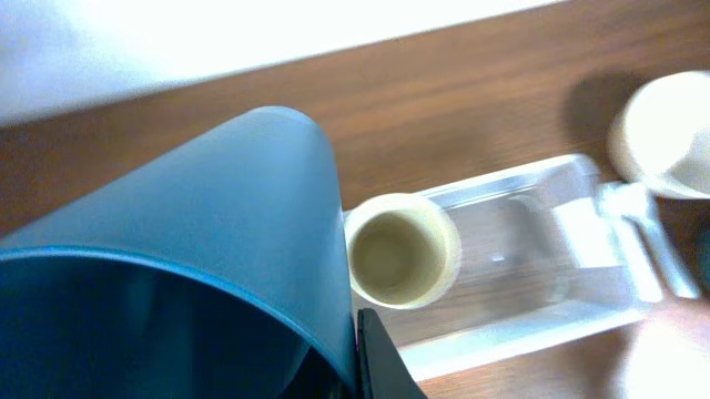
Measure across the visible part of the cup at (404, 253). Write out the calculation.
Real size ≈ 9.3 cm
Edges: (398, 193), (410, 309)
Size in pixels = sqrt((410 - 398)^2 + (309 - 193)^2) = 117 px
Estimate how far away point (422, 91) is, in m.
0.54
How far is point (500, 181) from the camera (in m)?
0.43
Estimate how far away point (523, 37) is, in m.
0.56
